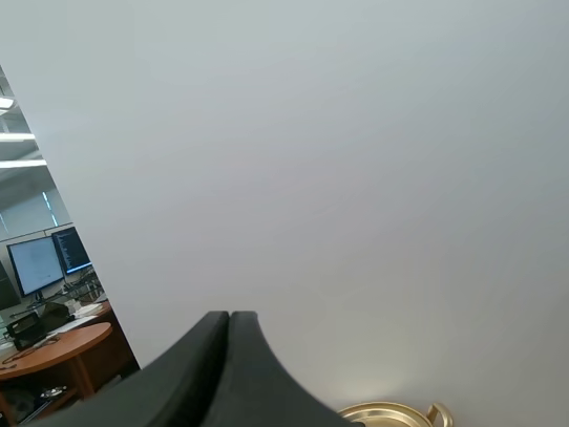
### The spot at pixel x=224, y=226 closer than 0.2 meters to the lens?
Nope.

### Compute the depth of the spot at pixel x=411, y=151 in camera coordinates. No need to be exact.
Approx. 0.5 meters.

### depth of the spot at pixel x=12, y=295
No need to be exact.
Approx. 2.3 meters.

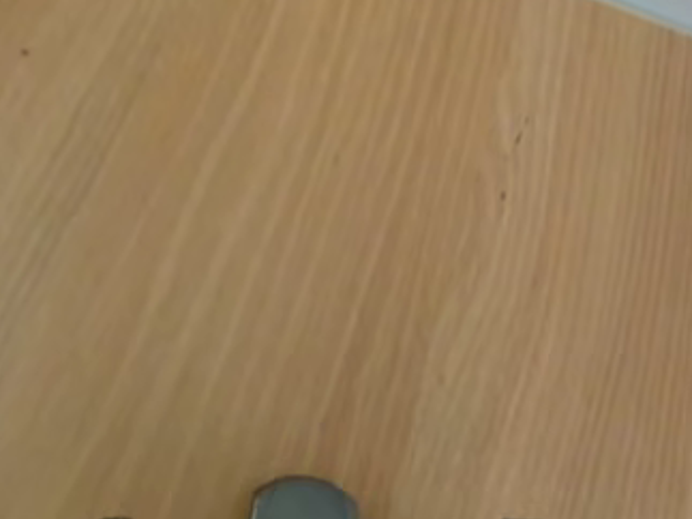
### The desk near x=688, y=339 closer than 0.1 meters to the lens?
Nope.

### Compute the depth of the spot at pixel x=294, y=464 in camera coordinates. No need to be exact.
Approx. 0.2 meters.

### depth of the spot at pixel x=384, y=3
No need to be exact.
Approx. 0.3 meters.

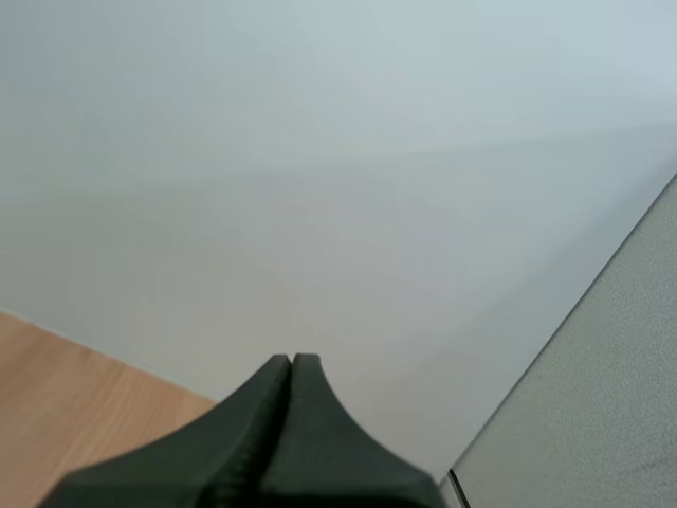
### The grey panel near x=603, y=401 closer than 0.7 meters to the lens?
Yep.

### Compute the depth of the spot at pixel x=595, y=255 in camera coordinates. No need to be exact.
Approx. 0.5 meters.

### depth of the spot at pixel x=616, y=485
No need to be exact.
Approx. 0.4 meters.

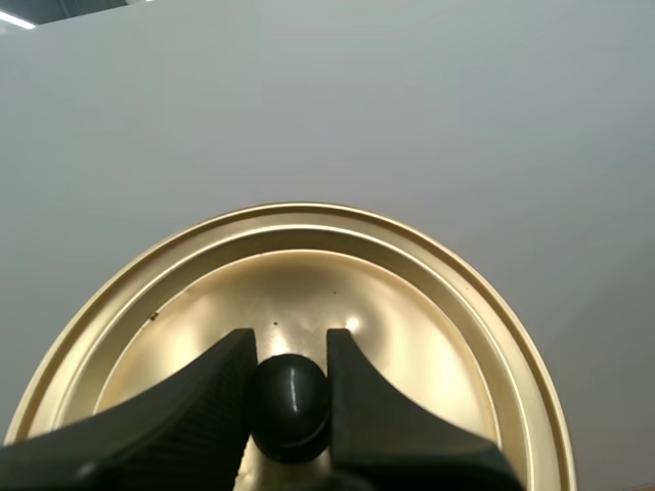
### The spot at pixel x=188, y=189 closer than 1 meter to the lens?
Yep.

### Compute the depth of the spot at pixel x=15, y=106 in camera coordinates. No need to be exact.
Approx. 0.4 meters.

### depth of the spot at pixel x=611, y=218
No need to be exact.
Approx. 0.5 meters.

